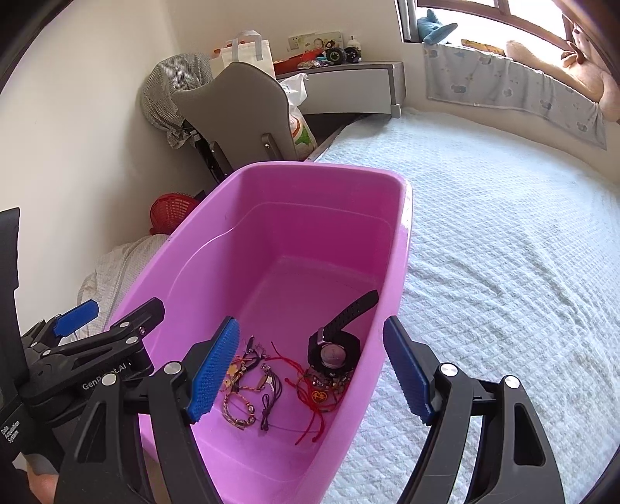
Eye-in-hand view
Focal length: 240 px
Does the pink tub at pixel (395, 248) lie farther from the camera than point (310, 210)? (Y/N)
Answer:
N
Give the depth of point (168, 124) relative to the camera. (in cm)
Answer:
79.7
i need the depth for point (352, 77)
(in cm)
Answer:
65.8
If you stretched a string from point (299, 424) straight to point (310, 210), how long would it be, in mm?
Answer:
304
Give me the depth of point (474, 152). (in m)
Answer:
0.606
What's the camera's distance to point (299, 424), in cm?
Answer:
26.4
